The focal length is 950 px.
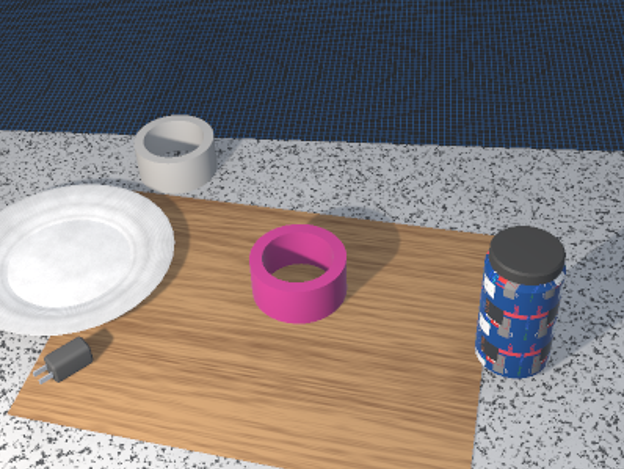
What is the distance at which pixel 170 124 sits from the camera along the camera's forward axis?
120.2 cm

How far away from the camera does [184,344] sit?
0.99 m

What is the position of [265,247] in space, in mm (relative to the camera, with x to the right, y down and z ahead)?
(-50, 13, 1022)

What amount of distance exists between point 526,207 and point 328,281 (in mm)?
287

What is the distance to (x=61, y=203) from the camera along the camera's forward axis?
114.1 cm

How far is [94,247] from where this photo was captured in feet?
3.59

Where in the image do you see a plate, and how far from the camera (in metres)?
(66, 259), 1.080 metres

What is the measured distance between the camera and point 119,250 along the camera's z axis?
1.09m

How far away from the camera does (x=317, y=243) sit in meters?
1.04

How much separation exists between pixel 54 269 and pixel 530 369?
527mm

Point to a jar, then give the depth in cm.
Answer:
(519, 301), 86.7 cm

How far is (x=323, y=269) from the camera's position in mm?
1059

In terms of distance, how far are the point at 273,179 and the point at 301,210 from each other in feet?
0.23

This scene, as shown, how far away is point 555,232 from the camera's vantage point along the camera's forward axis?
1096mm

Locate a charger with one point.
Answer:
(66, 361)

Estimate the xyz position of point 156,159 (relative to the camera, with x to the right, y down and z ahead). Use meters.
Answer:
(-0.189, -0.091, 1.142)
